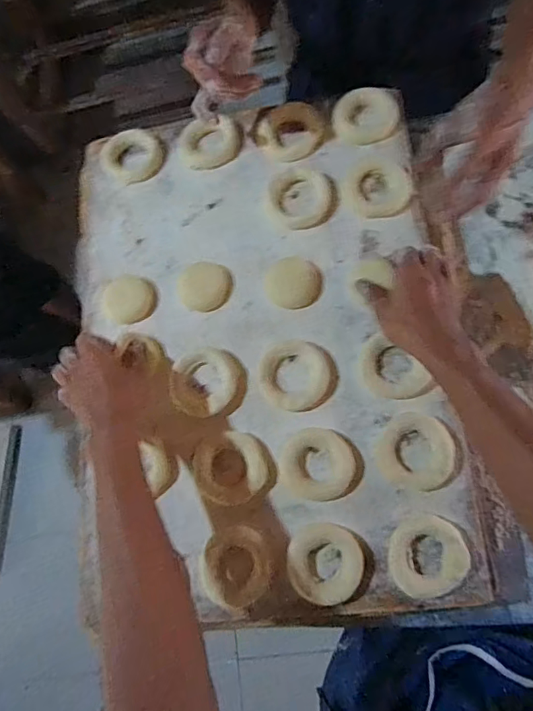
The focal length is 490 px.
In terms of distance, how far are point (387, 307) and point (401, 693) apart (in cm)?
38.5

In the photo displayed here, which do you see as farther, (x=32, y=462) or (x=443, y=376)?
(x=32, y=462)

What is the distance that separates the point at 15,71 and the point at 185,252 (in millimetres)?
1358

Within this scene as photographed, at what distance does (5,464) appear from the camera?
61.16 inches

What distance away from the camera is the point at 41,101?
1577mm

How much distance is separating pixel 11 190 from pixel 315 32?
1295 mm

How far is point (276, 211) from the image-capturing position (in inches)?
23.10

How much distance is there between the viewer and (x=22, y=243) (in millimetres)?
1616

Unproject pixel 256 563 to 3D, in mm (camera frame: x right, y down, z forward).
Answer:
(-10, 211, 495)

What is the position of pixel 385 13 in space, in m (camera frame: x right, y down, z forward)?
(0.144, -0.414, 0.589)

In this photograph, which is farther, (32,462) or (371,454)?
(32,462)

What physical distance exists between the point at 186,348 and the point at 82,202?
0.271 meters

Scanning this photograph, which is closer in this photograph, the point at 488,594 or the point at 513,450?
the point at 513,450

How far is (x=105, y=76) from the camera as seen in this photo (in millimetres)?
1661

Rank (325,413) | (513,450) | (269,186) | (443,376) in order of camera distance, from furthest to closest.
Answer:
1. (269,186)
2. (325,413)
3. (443,376)
4. (513,450)

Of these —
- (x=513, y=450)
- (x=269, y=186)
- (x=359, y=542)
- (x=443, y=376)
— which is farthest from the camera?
(x=269, y=186)

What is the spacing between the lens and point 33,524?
1580 millimetres

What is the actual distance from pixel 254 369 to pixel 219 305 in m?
0.088

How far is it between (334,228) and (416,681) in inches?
19.13

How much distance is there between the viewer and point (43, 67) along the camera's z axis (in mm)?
1548

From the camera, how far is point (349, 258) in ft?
1.828

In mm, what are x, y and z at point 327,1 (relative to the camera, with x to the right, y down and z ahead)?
(75, -438, 602)

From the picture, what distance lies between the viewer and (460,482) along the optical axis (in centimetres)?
49.3
